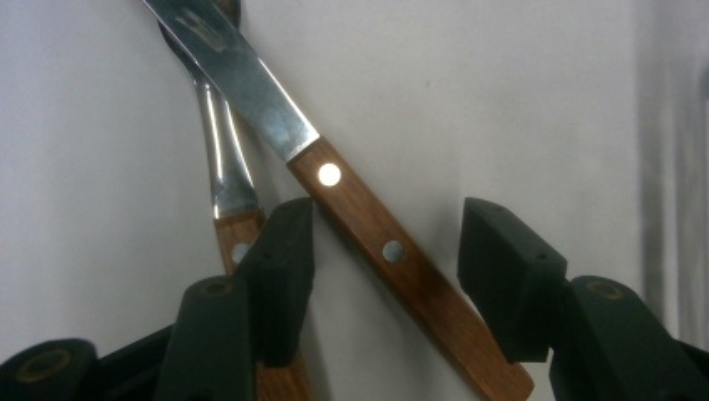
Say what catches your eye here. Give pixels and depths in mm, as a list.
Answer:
- knife [368,226]: 101 mm
- fork [226,182]: 106 mm

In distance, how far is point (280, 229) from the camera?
77 millimetres

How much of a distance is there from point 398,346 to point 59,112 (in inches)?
4.88

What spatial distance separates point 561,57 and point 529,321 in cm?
8.6

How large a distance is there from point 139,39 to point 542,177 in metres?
0.129

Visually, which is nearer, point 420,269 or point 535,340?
point 535,340

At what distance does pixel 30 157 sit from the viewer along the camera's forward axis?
0.105 meters

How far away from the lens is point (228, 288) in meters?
0.062

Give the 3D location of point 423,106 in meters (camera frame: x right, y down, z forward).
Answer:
(0.021, -0.029, 0.111)

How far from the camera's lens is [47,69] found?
4.10 inches

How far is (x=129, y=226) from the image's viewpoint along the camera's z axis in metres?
0.108

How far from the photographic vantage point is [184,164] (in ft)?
0.354

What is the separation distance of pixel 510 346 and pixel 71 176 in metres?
0.125

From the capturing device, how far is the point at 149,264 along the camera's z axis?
0.109 metres

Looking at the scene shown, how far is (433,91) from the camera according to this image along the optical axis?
111mm

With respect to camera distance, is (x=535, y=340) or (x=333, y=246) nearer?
(x=535, y=340)

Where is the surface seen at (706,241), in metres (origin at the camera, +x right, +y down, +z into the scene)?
(0.116, 0.013, 0.119)
